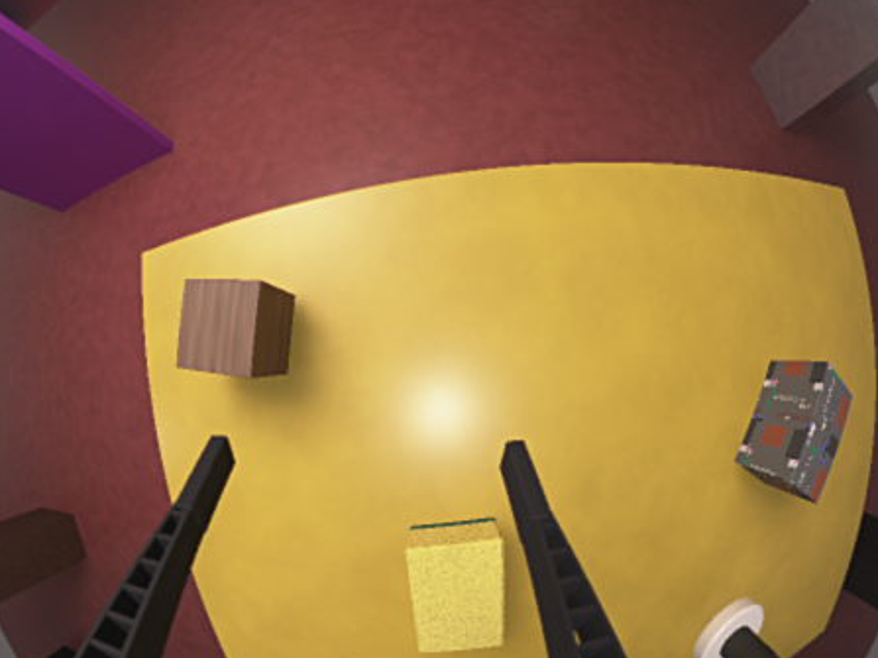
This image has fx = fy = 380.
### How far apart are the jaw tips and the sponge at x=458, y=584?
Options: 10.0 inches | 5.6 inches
5.6 inches

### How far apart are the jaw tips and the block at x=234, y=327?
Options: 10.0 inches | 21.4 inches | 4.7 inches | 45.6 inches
4.7 inches

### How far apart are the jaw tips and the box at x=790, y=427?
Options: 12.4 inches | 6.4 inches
12.4 inches

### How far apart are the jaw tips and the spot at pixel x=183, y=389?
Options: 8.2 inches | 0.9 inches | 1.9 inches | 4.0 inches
8.2 inches

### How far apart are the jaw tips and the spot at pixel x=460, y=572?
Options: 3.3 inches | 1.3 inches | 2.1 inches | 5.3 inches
5.3 inches

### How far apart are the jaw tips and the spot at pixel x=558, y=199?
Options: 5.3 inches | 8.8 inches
8.8 inches

